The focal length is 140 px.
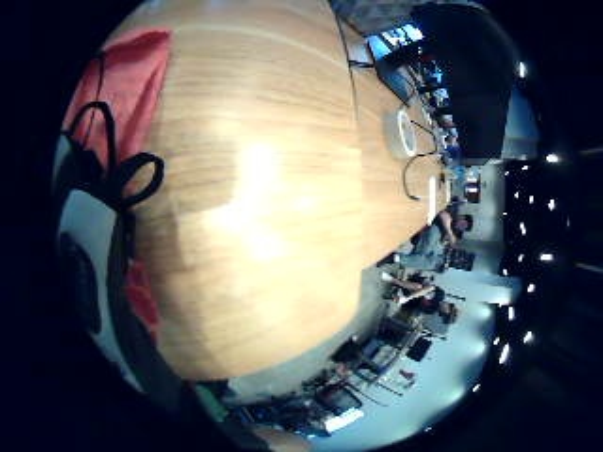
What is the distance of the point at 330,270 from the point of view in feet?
0.419

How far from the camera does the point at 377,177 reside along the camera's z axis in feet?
0.808

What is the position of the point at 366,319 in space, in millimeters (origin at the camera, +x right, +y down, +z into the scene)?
(892, 1635, 1642)

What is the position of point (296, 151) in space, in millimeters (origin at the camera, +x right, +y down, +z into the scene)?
(-6, -39, 101)

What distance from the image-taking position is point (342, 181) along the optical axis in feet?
0.418

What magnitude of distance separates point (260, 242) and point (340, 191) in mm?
79

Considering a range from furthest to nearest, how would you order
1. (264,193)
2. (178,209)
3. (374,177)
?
(374,177), (264,193), (178,209)

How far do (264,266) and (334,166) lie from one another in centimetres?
9.6

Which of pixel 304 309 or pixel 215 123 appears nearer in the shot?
pixel 215 123

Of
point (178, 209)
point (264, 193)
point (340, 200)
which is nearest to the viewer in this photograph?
point (178, 209)

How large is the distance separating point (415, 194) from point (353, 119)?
39.2 centimetres

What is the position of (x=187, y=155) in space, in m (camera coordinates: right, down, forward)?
(-0.064, -0.028, 0.063)

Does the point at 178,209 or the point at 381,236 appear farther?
the point at 381,236

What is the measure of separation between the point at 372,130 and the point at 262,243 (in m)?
0.264

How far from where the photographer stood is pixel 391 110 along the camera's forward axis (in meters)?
0.284

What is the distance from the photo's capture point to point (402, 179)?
12.32 inches

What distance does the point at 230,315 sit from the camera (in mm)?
80

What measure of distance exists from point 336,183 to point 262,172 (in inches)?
2.53

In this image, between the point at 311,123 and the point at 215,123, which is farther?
the point at 311,123

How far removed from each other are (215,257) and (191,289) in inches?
1.11

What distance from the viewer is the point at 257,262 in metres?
0.090

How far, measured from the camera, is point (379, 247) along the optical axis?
0.270 m

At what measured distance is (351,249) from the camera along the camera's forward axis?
0.464 ft
